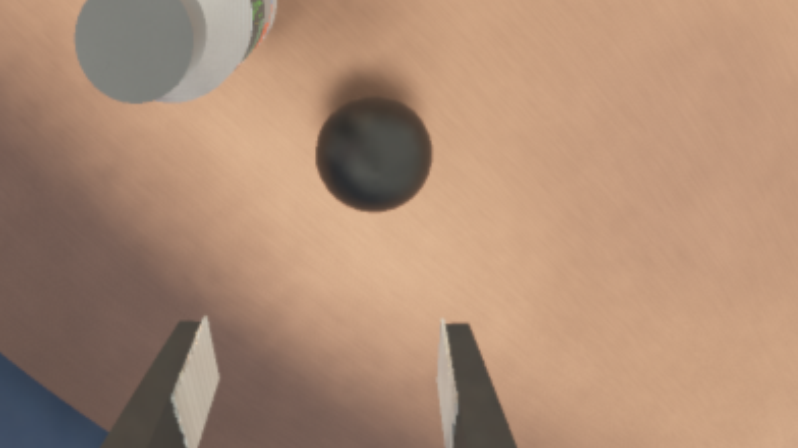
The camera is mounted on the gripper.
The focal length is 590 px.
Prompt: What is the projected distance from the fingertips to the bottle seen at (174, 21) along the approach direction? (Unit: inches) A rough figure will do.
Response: 2 inches

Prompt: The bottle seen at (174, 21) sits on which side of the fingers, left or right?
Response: Left

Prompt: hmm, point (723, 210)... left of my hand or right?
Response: Right

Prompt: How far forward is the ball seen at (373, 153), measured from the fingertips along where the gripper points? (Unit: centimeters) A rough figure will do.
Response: 10 centimeters

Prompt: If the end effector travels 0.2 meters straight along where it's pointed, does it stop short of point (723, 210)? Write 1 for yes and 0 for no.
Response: 0

